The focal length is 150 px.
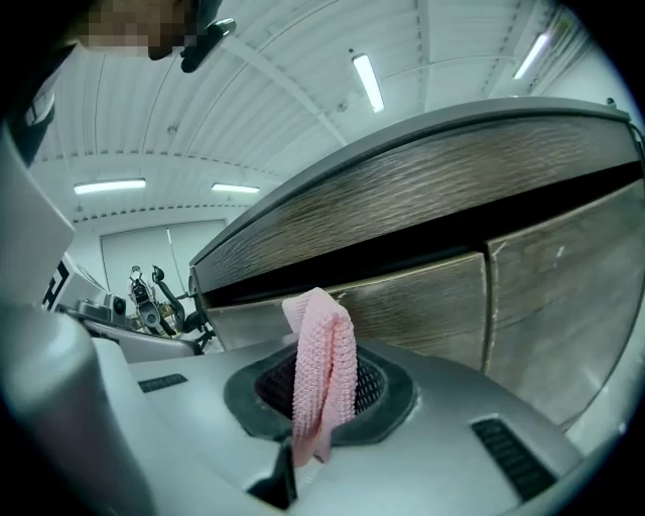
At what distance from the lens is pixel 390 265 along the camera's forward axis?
0.337 ft

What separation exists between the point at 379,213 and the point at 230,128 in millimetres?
2926

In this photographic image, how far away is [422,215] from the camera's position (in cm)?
8.1

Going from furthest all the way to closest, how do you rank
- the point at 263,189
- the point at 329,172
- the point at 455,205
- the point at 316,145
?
the point at 263,189 > the point at 316,145 > the point at 329,172 > the point at 455,205

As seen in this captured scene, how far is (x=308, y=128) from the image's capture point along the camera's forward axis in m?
2.37

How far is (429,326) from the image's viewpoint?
9.3cm

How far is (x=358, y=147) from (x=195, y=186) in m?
4.08

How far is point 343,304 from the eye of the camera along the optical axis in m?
0.12

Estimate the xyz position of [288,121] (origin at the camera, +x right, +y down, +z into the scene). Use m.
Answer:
(-0.585, -2.294, 2.039)

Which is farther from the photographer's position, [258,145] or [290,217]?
[258,145]

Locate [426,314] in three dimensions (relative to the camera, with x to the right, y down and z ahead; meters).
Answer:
(0.074, 0.042, 0.093)

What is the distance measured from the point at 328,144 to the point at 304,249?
3.92m

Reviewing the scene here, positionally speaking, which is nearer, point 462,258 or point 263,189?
point 462,258

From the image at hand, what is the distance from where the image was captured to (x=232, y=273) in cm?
17.1

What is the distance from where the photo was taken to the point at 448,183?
70mm

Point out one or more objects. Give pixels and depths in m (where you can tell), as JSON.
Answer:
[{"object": "pink knitted cloth", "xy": [323, 369]}, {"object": "dark wood-grain cabinet door", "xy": [424, 302], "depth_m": 0.093}]

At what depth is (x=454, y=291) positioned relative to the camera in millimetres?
83

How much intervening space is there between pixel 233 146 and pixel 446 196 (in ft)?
10.64
